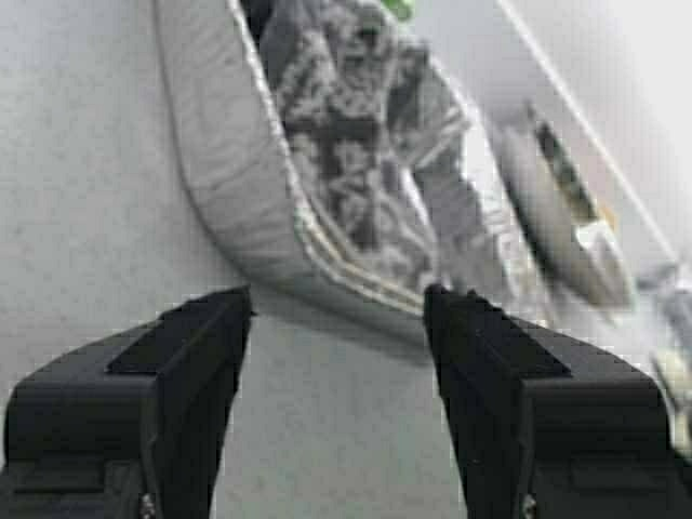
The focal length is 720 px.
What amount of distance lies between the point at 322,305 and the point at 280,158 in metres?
0.082

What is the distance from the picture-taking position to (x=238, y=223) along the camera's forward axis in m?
0.272

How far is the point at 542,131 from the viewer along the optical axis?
82.7 centimetres

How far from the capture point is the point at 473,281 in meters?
0.488

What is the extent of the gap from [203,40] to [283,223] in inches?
3.26

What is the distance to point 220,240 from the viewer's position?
280 mm

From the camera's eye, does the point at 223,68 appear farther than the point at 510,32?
No

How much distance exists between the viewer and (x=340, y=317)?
0.331 m

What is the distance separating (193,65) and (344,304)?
11.6 centimetres

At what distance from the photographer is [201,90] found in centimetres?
28.0

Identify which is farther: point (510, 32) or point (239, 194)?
point (510, 32)

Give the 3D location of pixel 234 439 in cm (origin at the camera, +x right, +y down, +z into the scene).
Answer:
(-3.9, 5.4, 23.9)

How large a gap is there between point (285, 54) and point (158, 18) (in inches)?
2.28

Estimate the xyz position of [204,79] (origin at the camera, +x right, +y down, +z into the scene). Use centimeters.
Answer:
(-5.6, -7.8, 27.9)

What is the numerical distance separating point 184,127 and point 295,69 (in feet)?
0.260

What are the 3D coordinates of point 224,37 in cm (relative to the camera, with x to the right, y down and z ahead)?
(-4.7, -9.1, 27.1)

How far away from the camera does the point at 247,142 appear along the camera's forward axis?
0.261 m

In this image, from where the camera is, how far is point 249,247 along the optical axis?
0.276 metres

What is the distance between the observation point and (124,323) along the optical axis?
0.225m

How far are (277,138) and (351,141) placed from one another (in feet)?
0.536
